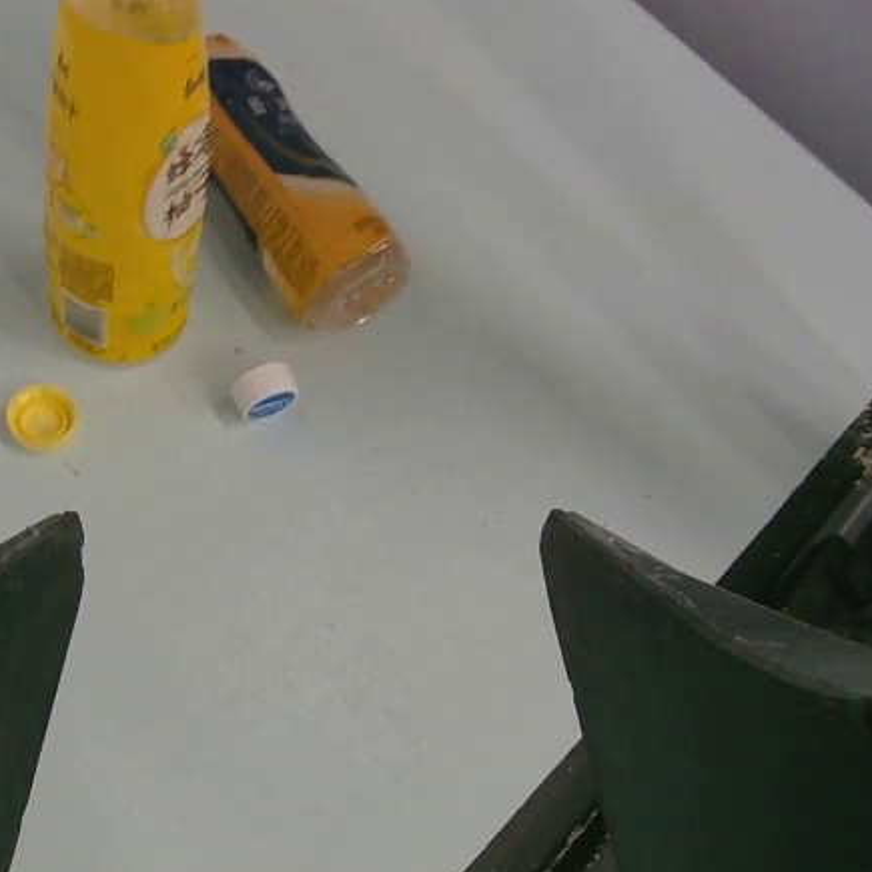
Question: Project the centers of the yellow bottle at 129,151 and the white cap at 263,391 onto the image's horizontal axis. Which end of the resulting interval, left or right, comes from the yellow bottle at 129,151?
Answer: left

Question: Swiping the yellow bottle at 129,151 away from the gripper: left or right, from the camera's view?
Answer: left

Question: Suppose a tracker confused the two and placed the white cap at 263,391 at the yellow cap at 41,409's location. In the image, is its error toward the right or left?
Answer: left

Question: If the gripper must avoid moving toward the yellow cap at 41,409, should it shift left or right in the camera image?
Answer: right

